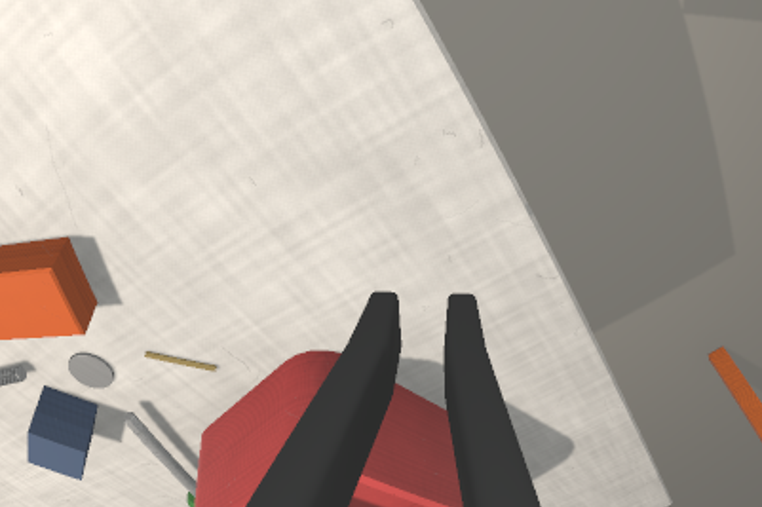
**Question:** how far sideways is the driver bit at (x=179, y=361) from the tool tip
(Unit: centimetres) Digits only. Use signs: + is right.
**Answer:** -12.1

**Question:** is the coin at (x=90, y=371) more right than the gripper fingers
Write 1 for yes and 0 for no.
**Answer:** 0

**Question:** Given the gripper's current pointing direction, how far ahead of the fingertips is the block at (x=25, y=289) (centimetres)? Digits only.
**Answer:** 4.0

